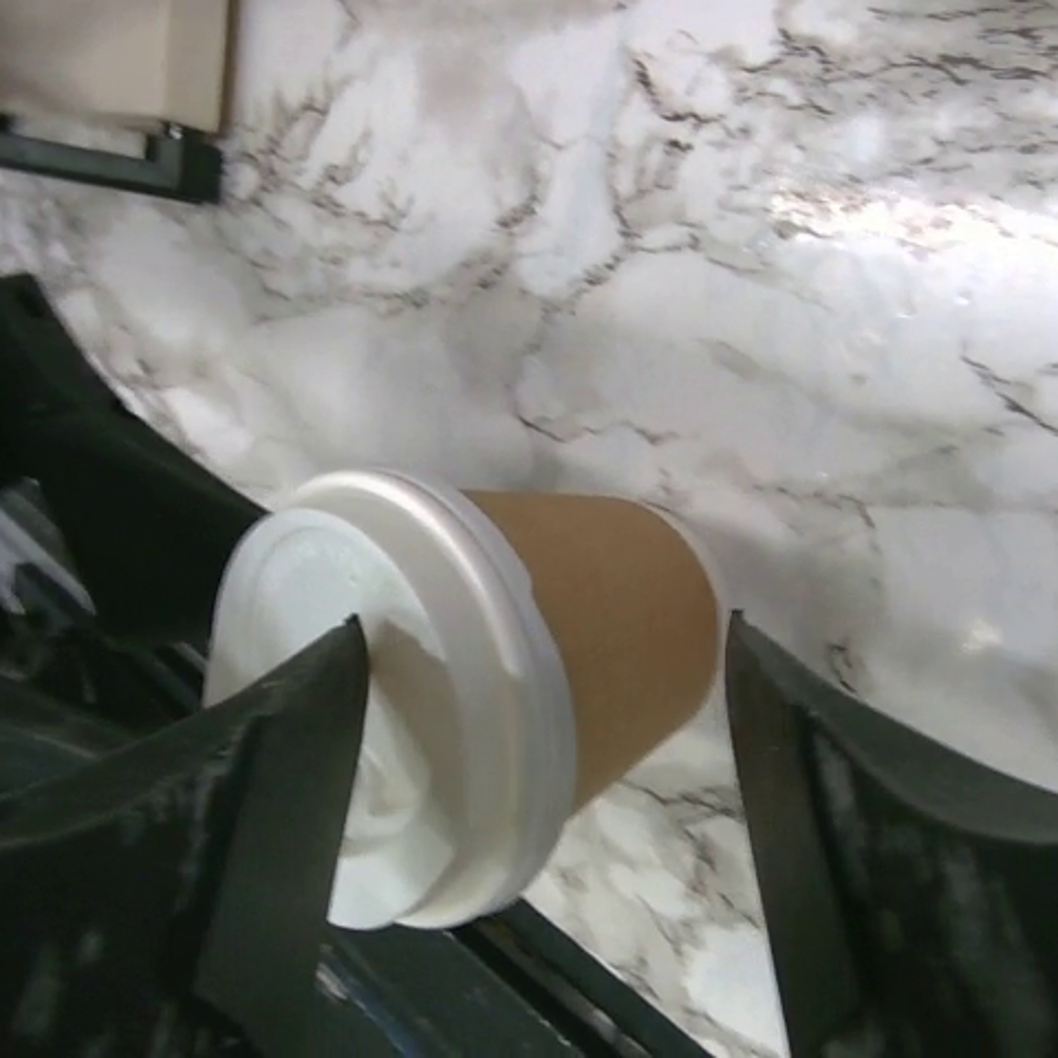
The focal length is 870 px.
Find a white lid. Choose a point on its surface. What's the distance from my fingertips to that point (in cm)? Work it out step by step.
Where the fingertips would meet: pixel (545, 648), depth: about 14.9 cm
White lid: pixel (466, 783), depth: about 13.7 cm
Ahead = object depth - fingertip depth = 13.7 - 14.9 = -1.2 cm
Right of the fingertips: about -1.2 cm
Down from the fingertips: about 2.0 cm
Straight-line distance = sqrt(ahead^2 + right^2 + down^2) = sqrt((-1.2)^2 + (-1.2)^2 + 2.0^2) = 2.6 cm
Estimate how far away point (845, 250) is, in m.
0.191
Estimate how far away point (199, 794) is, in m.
0.084
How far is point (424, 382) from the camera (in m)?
0.280
